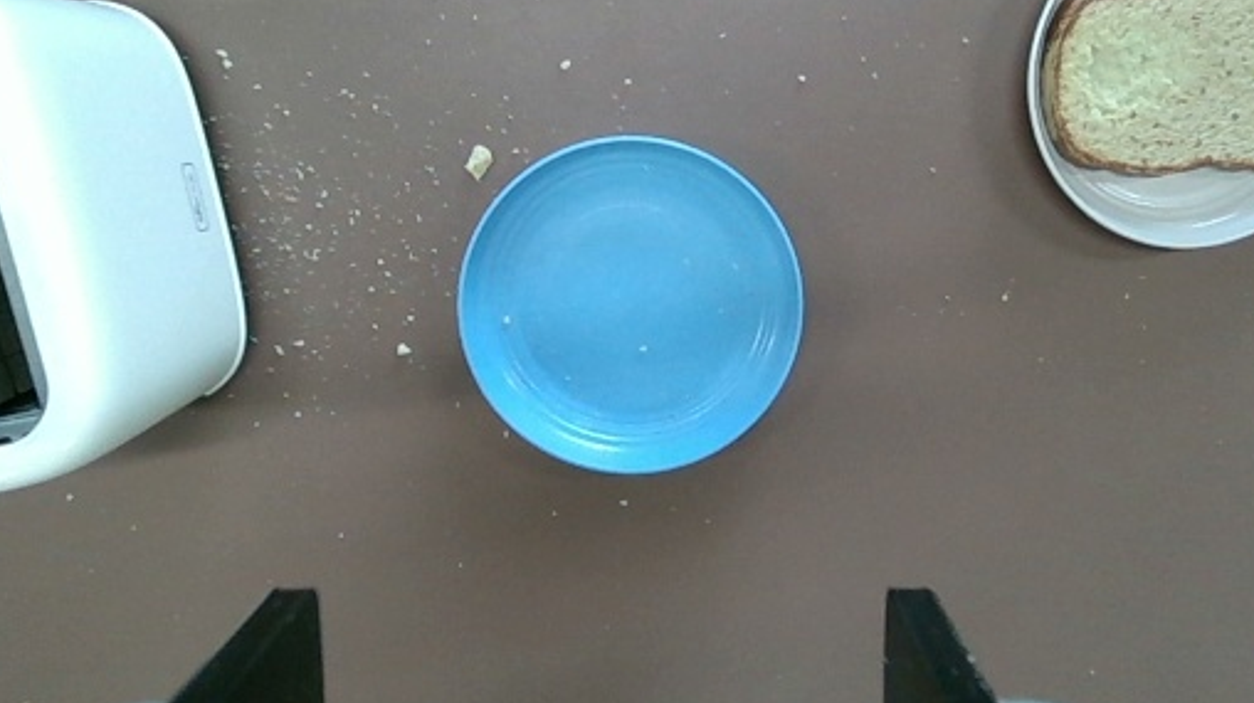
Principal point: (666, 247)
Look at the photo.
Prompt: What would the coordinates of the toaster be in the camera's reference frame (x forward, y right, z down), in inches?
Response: 15.7, -10.3, -1.2

